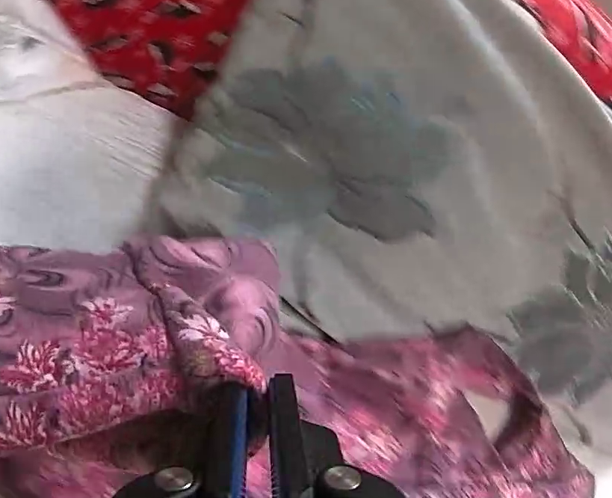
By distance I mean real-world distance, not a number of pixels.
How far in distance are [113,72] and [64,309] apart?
1.187 ft

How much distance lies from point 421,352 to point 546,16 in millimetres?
283

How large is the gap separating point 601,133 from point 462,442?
25.5 cm

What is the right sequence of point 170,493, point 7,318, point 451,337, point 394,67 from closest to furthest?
point 170,493 → point 7,318 → point 394,67 → point 451,337

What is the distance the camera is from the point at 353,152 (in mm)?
295

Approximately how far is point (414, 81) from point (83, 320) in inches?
9.52

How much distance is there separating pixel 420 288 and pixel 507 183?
0.321ft

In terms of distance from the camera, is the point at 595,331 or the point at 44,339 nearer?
the point at 44,339

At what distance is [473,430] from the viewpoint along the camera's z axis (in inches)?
12.74

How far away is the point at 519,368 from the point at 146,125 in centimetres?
38.9

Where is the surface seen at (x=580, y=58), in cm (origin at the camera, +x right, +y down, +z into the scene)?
(23.1, -15.8, 30.9)

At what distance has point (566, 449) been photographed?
15.66 inches

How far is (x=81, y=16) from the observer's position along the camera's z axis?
0.37m

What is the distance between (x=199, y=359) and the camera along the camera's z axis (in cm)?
12.7

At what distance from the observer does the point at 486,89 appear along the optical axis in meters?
0.28

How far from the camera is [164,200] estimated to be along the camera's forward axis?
12.24 inches

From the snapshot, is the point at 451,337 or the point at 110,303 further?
the point at 451,337

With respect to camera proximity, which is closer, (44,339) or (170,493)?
(170,493)

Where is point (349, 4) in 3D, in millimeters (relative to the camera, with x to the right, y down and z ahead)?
(31, -158, 267)

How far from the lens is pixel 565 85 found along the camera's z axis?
277 millimetres

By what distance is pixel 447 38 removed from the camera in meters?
0.27

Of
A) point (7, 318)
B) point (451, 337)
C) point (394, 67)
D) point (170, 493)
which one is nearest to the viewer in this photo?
point (170, 493)

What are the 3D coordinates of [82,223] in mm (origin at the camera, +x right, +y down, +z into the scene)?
(-159, -19, 302)
